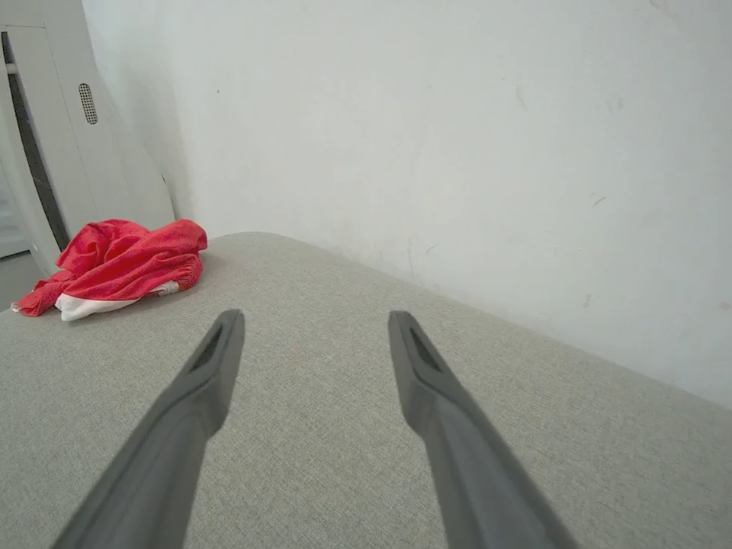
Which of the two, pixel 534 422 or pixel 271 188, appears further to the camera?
pixel 271 188

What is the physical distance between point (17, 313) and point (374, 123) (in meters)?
0.552

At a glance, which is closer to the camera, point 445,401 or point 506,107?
point 445,401

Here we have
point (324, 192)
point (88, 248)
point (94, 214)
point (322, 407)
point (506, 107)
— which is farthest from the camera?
point (94, 214)

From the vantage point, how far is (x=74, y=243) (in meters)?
0.408

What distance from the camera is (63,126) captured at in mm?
724

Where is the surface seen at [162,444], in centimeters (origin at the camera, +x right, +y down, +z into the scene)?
(-3.7, 3.1, 6.4)

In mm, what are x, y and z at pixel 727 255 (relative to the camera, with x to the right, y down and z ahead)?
(370, -19, 417)

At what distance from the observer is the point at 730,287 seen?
425mm

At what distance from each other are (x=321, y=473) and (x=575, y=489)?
0.515 feet

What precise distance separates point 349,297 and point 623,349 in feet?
1.172

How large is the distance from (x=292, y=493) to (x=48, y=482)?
0.165 m

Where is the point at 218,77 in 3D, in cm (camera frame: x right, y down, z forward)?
(-32.2, -43.2, 78.2)

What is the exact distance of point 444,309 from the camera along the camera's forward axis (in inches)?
17.08

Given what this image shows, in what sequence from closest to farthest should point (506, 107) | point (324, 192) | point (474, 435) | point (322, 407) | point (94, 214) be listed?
point (474, 435) < point (322, 407) < point (506, 107) < point (324, 192) < point (94, 214)

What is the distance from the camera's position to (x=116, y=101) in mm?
1114

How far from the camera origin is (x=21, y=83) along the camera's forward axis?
643 millimetres

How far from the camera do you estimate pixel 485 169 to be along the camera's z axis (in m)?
0.530

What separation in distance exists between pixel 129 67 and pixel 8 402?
1082mm

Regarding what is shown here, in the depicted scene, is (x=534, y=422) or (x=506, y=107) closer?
(x=534, y=422)

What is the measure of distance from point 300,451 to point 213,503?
0.060 meters

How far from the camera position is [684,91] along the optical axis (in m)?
0.390

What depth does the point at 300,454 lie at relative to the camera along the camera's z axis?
24.2 centimetres
